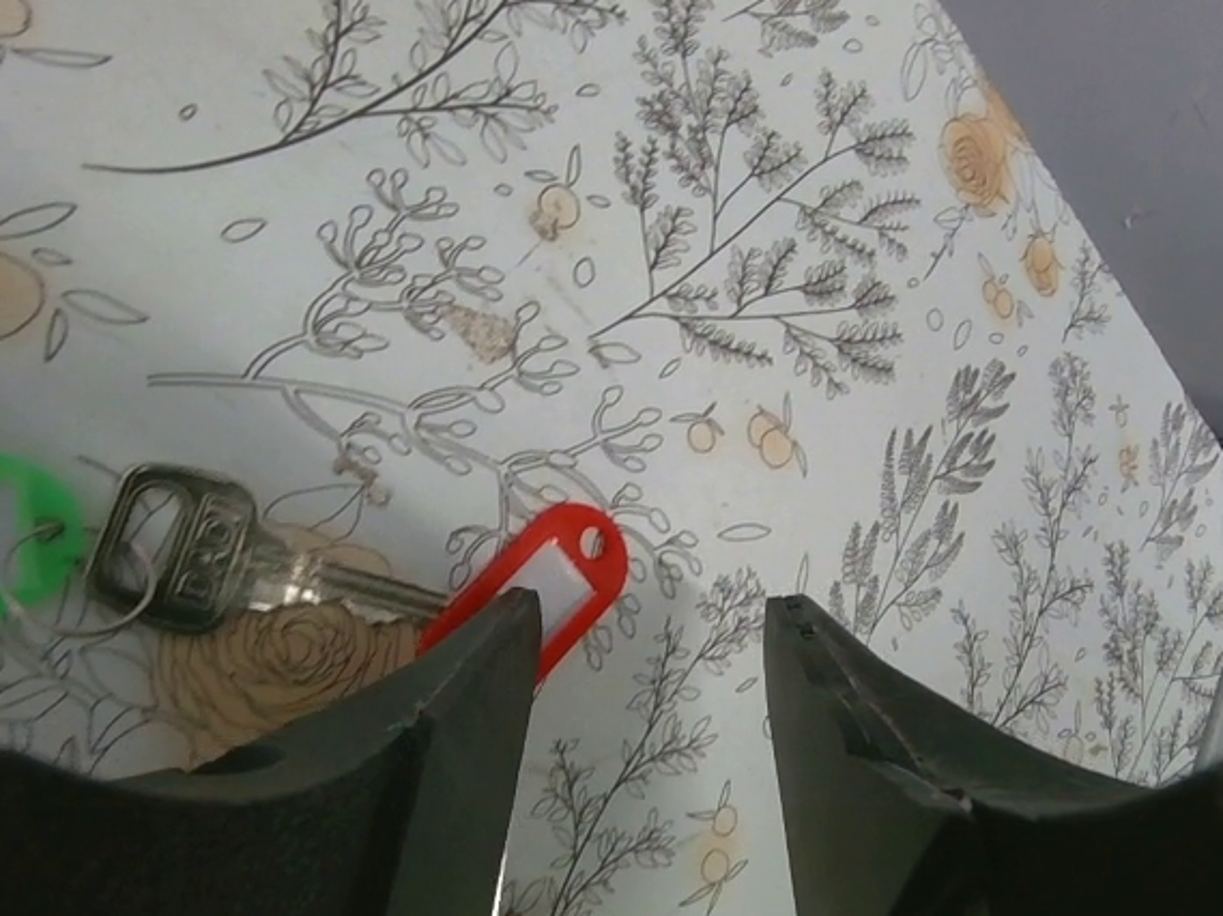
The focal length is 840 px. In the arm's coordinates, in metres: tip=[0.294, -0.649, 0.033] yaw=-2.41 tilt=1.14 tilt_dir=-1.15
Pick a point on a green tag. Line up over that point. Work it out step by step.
Green tag: at (20, 497)
Spot straight below the gripper: (606, 615)
Gap right in the image: about -0.093 m
Gap up in the image: about 0.013 m
Image right, in the arm's axes = (cos(yaw), sin(yaw)) = (cos(-2.41), sin(-2.41)) = (-0.744, -0.668)
Image up, in the arm's axes = (-sin(yaw), cos(yaw)) = (0.668, -0.744)
Move = gap right * image right + gap up * image up = -0.093 * (-0.744, -0.668) + 0.013 * (0.668, -0.744) = (0.078, 0.052) m
New position = tip + move = (0.294, -0.649) + (0.078, 0.052) = (0.372, -0.597) m
Length of the move = sqrt(0.078^2 + 0.052^2) = 0.094 m
Lined up to begin with (within 0.02 m)? 0.094 >= 0.02, so no
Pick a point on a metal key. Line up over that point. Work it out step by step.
Metal key: at (220, 566)
Spot straight below the gripper: (606, 615)
Gap right in the image: about -0.067 m
Gap up in the image: about 0.006 m
Image right, in the arm's axes = (cos(yaw), sin(yaw)) = (cos(-2.41), sin(-2.41)) = (-0.744, -0.668)
Image up, in the arm's axes = (-sin(yaw), cos(yaw)) = (0.668, -0.744)
Move = gap right * image right + gap up * image up = -0.067 * (-0.744, -0.668) + 0.006 * (0.668, -0.744) = (0.054, 0.040) m
New position = tip + move = (0.294, -0.649) + (0.054, 0.040) = (0.348, -0.609) m
Length of the move = sqrt(0.054^2 + 0.040^2) = 0.067 m
Lined up to begin with (within 0.02 m)? 0.067 >= 0.02, so no
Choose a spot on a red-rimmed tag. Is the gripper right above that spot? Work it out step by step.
Red-rimmed tag: at (559, 534)
Spot straight below the gripper: (606, 615)
Gap right in the image: about -0.011 m
Gap up in the image: about 0.015 m
Image right, in the arm's axes = (cos(yaw), sin(yaw)) = (cos(-2.41), sin(-2.41)) = (-0.744, -0.668)
Image up, in the arm's axes = (-sin(yaw), cos(yaw)) = (0.668, -0.744)
Move = gap right * image right + gap up * image up = -0.011 * (-0.744, -0.668) + 0.015 * (0.668, -0.744) = (0.018, -0.004) m
New position = tip + move = (0.294, -0.649) + (0.018, -0.004) = (0.312, -0.653) m
Length of the move = sqrt(0.018^2 + (-0.004)^2) = 0.018 m
Lined up (within 0.02 m)? 0.018 < 0.02, so yes
